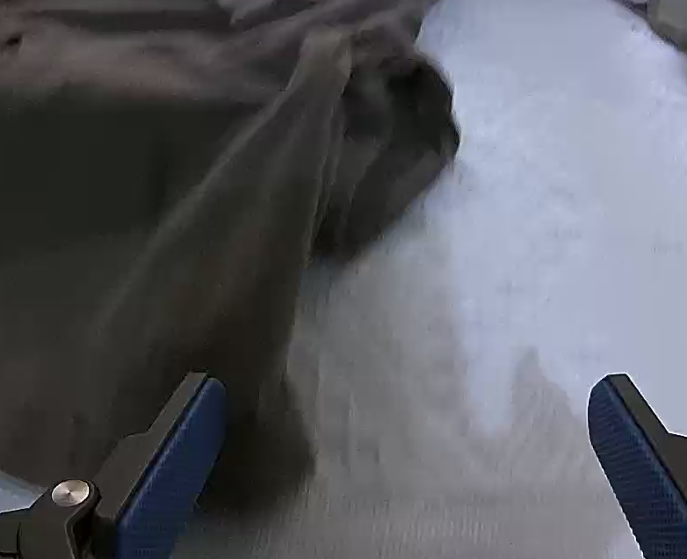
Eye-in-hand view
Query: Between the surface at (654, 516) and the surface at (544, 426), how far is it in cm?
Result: 6.9
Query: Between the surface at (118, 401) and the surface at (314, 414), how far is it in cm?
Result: 5.6
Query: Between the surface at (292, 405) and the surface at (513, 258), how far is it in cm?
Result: 9.3
